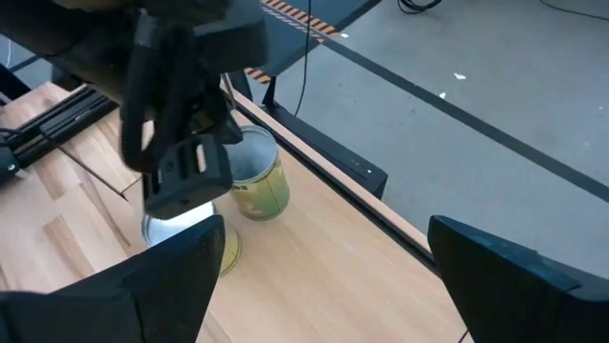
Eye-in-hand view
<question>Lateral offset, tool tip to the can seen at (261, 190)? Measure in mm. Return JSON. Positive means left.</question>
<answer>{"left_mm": 54}</answer>
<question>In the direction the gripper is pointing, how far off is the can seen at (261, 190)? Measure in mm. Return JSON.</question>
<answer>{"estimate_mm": 198}</answer>
